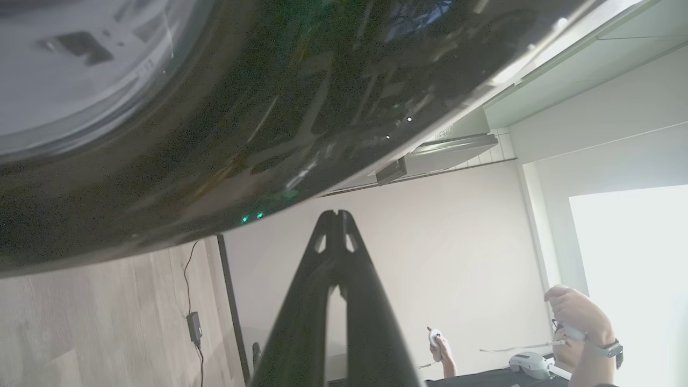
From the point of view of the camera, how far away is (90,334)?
2.415 ft
